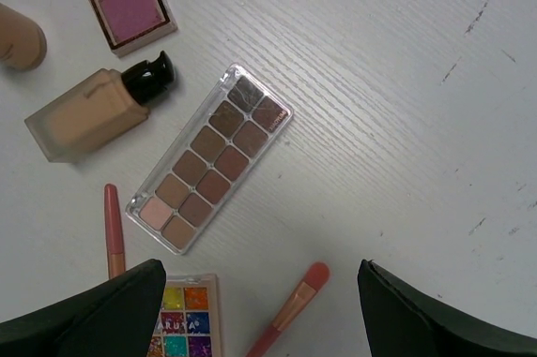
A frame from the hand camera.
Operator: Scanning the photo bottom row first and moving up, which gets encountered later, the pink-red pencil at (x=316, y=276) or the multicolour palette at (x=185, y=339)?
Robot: the pink-red pencil
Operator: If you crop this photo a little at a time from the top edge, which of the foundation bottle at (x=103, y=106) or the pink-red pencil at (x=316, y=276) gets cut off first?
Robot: the foundation bottle
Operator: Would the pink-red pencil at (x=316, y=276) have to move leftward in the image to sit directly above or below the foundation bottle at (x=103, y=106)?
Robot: yes
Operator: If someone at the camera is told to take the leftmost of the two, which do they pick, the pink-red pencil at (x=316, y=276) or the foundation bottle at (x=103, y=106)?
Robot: the foundation bottle
